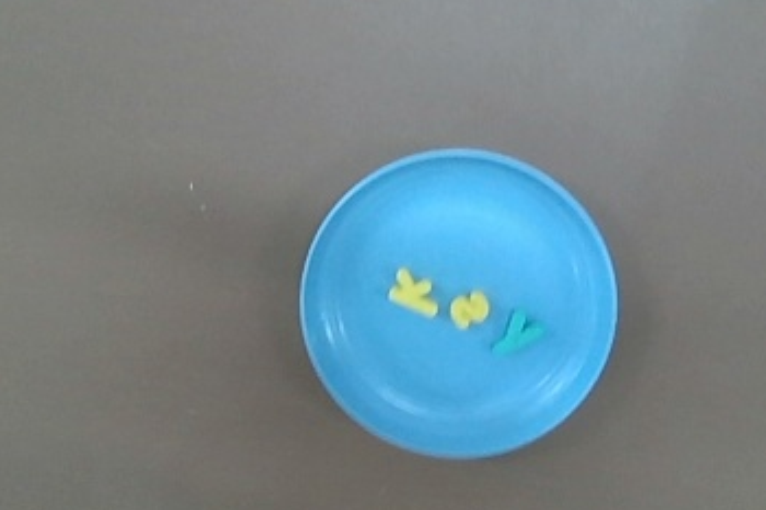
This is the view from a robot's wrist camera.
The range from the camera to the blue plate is 55.7 cm.
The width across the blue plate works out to 19.7 cm.
